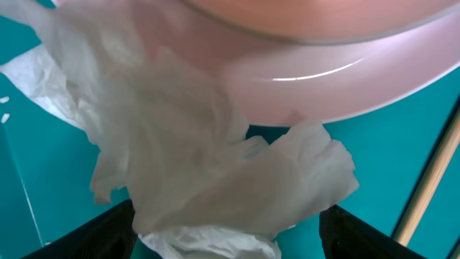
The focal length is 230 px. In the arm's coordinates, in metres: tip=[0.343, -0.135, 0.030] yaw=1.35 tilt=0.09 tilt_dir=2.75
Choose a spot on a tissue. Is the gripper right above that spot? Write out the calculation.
Tissue: at (224, 188)
Spot straight below the gripper: (228, 213)
Offset right in the image ≈ -0.002 m
Offset up in the image ≈ 0.018 m
Image right, in the arm's axes = (cos(yaw), sin(yaw)) = (cos(1.35), sin(1.35)) = (0.219, 0.976)
Image up, in the arm's axes = (-sin(yaw), cos(yaw)) = (-0.976, 0.219)
Move = offset right · image right + offset up · image up = -0.002 · (0.219, 0.976) + 0.018 · (-0.976, 0.219) = (-0.018, 0.002) m
Goal = tip + move = (0.343, -0.135) + (-0.018, 0.002) = (0.325, -0.133) m
Distance to move = √((-0.018)² + 0.002²) = 0.018 m
Lined up (within 0.02 m)? 0.018 < 0.02, so yes
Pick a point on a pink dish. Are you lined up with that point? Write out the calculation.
Pink dish: at (313, 21)
Spot straight below the gripper: (228, 213)
Offset right in the image ≈ 0.032 m
Offset up in the image ≈ 0.073 m
Image right, in the arm's axes = (cos(yaw), sin(yaw)) = (cos(1.35), sin(1.35)) = (0.219, 0.976)
Image up, in the arm's axes = (-sin(yaw), cos(yaw)) = (-0.976, 0.219)
Move = offset right · image right + offset up · image up = 0.032 · (0.219, 0.976) + 0.073 · (-0.976, 0.219) = (-0.064, 0.047) m
Goal = tip + move = (0.343, -0.135) + (-0.064, 0.047) = (0.279, -0.088) m
Distance to move = √((-0.064)² + 0.047²) = 0.079 m
Lined up (within 0.02 m)? 0.079 ≥ 0.02, so no
